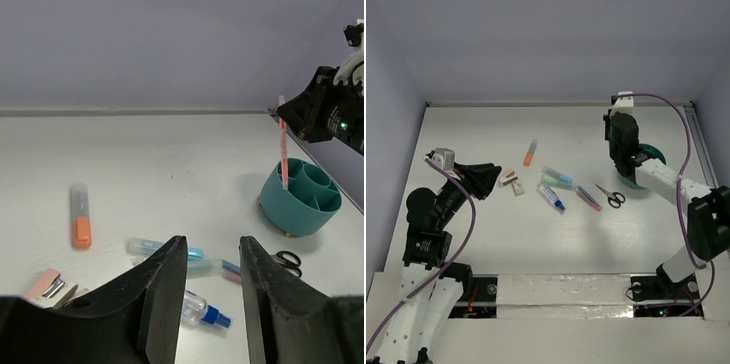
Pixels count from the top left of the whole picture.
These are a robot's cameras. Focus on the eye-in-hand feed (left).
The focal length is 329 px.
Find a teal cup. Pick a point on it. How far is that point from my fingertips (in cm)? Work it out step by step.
Where the fingertips would meet: at (212, 241), depth ≈ 14.9 cm
Teal cup: at (300, 205), depth ≈ 59.1 cm
Forward = object depth - fingertip depth = 59.1 - 14.9 = 44.2 cm
Right of the fingertips ≈ 14.1 cm
Down from the fingertips ≈ -1.7 cm
Straight-line distance = sqrt(forward^2 + right^2 + down^2) = sqrt(44.2^2 + 14.1^2 + (-1.7)^2) = 46.4 cm
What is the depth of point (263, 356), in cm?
7.2
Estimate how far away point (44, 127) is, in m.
0.583
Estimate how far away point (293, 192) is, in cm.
63.5
